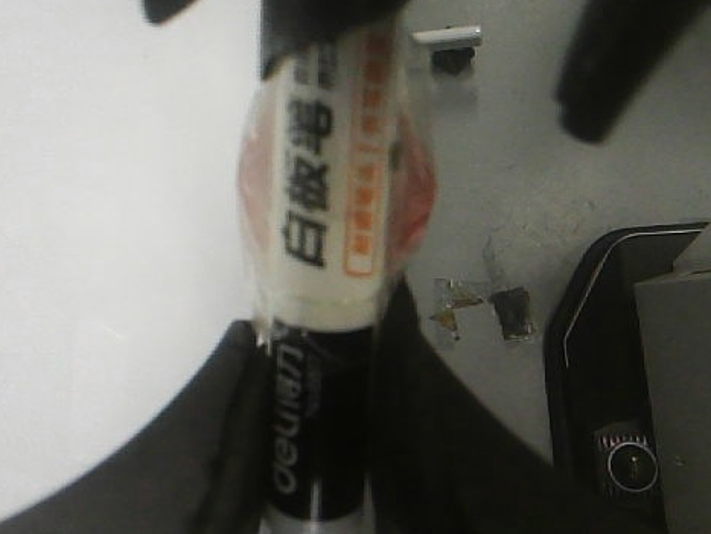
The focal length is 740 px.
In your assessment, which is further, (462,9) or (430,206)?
(462,9)

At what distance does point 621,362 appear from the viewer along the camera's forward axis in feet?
2.884

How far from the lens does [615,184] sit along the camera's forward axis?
106.8 cm

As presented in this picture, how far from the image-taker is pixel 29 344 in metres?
0.297

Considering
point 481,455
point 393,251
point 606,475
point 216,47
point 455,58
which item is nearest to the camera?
point 481,455

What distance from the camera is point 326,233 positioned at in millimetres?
97

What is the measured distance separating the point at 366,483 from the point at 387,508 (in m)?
0.024

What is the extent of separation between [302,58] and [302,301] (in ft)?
0.105

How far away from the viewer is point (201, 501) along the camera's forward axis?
0.071 meters

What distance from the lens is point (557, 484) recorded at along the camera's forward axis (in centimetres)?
8.0

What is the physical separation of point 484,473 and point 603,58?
50 mm

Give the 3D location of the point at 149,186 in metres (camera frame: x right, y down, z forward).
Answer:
(-0.098, -0.038, 0.351)

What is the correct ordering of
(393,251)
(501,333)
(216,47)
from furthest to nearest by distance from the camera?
(501,333)
(216,47)
(393,251)

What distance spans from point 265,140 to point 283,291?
0.80 inches

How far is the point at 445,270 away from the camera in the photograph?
42.68 inches

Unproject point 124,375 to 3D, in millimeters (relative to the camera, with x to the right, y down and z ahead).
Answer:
(-101, 47, 328)

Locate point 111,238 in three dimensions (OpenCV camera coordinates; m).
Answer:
(-0.109, -0.013, 0.332)

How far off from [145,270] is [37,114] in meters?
0.083

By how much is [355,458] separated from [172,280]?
26.0 centimetres

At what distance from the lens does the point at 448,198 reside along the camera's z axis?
110.3cm

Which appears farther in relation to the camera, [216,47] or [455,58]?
[455,58]

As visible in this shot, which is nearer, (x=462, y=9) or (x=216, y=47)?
(x=216, y=47)

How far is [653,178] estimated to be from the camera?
3.485 feet
